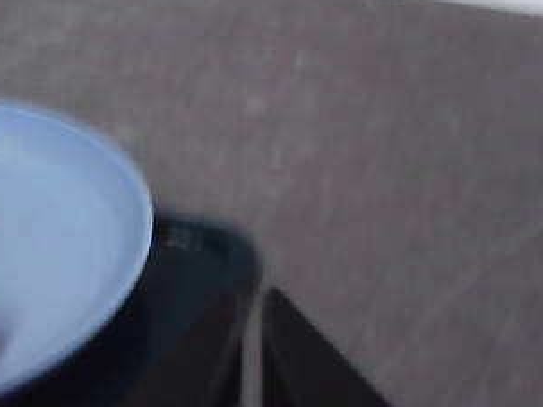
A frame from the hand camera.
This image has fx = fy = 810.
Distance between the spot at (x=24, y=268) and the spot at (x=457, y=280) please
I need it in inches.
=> About 7.3 inches.
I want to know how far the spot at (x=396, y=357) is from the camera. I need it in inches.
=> About 12.6 inches.
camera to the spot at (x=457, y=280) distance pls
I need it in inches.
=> About 14.4 inches.
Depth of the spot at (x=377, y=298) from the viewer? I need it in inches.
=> About 13.7 inches.
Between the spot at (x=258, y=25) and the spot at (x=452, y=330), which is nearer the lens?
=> The spot at (x=452, y=330).
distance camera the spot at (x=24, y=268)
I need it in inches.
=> About 12.9 inches.
